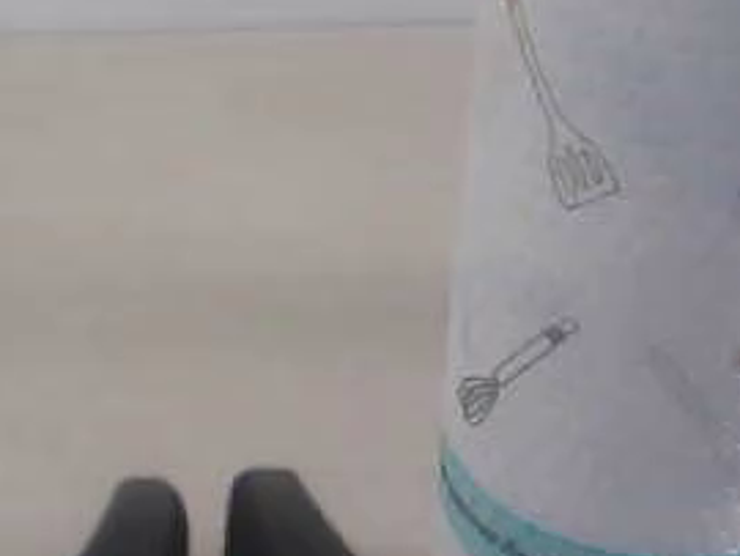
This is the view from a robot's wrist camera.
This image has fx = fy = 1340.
The roll near (705,225) or pixel (234,343), which one's closer?
[a] pixel (234,343)
[b] the roll near (705,225)
b
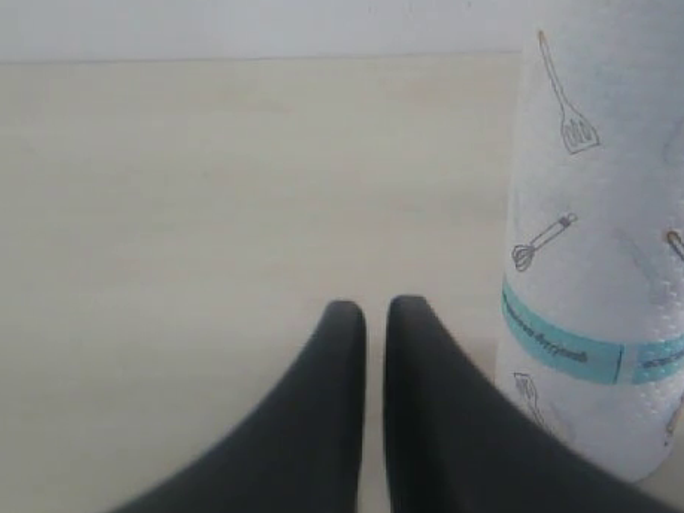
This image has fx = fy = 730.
Pixel (274,460) or pixel (568,225), which one's closer?
[a] pixel (568,225)
[b] pixel (274,460)
b
